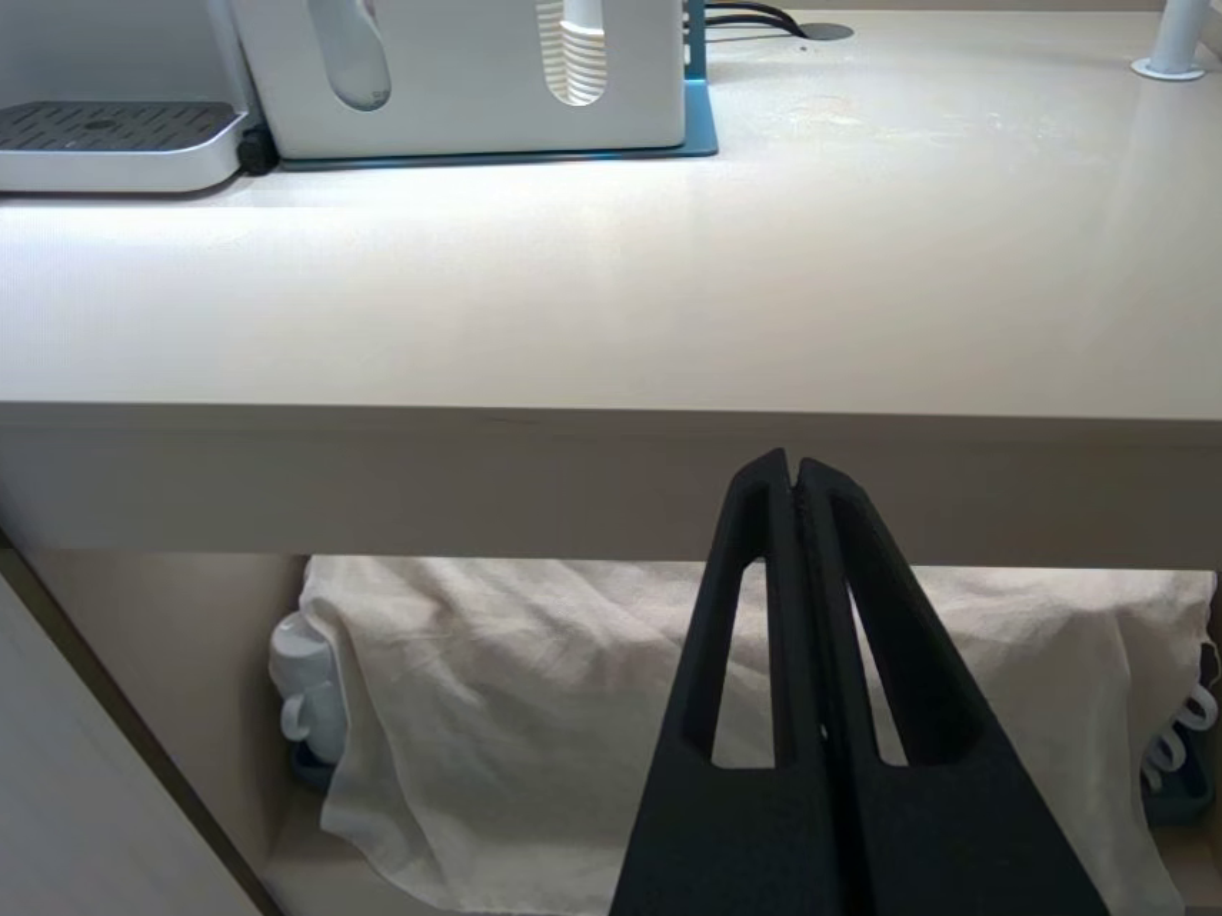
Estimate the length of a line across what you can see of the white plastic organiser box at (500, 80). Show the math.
Physical size ≈ 27.5 cm
Edges: (255, 80), (682, 80)
Apparent size = 682 - 255 = 427 px
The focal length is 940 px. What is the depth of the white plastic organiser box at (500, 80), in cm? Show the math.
Depth = focal length · physical size / apparent size = 940 · 27.5 / 427 = 60.5 cm
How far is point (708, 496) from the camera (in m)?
0.449
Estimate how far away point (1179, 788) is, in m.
0.792
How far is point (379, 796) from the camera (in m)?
0.790
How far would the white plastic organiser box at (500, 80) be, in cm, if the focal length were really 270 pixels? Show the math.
Depth = focal length · physical size / apparent size = 270 · 27.5 / 427 = 17.4 cm
